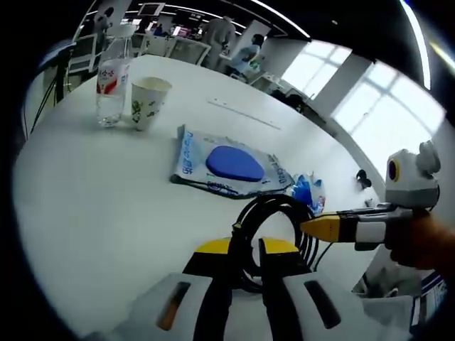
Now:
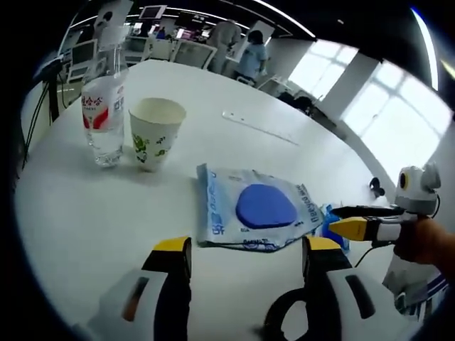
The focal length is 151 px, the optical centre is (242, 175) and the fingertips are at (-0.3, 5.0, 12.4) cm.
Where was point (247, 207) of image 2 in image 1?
[216, 160]
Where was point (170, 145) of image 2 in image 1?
[159, 109]
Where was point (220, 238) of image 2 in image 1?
[187, 176]
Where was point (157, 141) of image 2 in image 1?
[149, 104]
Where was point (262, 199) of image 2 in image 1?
[231, 158]
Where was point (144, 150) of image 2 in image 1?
[139, 112]
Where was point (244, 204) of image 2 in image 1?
[213, 157]
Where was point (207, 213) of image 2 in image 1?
[179, 157]
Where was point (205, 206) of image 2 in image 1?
[178, 152]
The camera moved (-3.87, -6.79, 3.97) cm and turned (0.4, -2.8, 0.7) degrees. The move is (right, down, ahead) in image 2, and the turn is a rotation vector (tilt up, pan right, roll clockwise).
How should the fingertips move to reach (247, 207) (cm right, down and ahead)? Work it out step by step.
Match in image 1: (216, 160)
Lens distortion: small
Without the rotation = (216, 160) rotated by (-0.4, 2.8, -0.7) degrees = (223, 161)
Parallax in y = 161 − 207 = -46 px
Pixels from centre = 161 − 175 = -14 px
Depth = (focal length × move down − pixels from centre × move ahead) / parallax = (151 × (-6.79) − (-14) × 3.97) / (-46) = (-1025.29 − (-55.58)) / (-46) = -969.71 / (-46) = 21.1 cm
Right of the camera = (x − centre x) × depth / focal length = (247 − 242) × 21.1 / 151 = 0.7 cm
Down from the camera = (y − centre y) × depth / focal length = (207 − 175) × 21.1 / 151 = 4.5 cm
Offset = (right, down, depth) − fingertips = (0.7, 4.5, 21.1) − (-0.3, 5.0, 12.4) = (1.0, -0.5, 8.7) cm
Between the fingers? no
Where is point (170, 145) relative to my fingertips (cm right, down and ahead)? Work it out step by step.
Match in image 1: (159, 109)
Lens distortion: too large to triangulate
Estimated depth ≈ 17.0 cm
Right of the camera ≈ -8.8 cm
Down from the camera ≈ -3.7 cm
Offset = (right, down, depth) − fingertips = (-8.8, -3.7, 17.0) − (-0.3, 5.0, 12.4) = (-8.5, -8.7, 4.6) cm
Between the fingers? no
